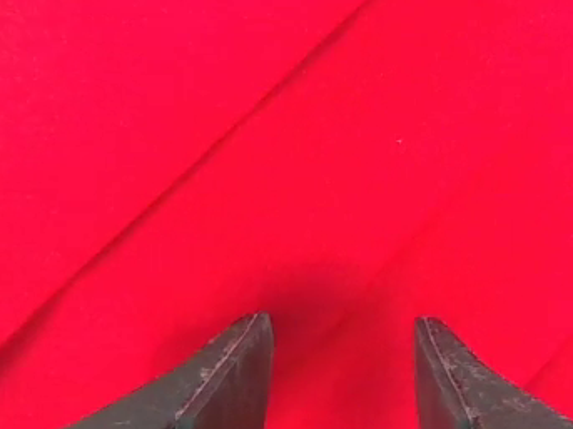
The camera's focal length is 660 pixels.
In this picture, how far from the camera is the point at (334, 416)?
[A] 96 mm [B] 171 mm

B

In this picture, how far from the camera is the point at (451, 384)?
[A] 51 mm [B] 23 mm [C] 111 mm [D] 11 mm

C

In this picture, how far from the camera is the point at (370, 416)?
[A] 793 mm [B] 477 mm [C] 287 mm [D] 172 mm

D

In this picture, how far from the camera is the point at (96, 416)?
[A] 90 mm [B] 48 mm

A

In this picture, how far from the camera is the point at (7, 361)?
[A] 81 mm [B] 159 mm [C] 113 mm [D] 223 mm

B

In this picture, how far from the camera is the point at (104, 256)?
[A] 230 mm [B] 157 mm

B

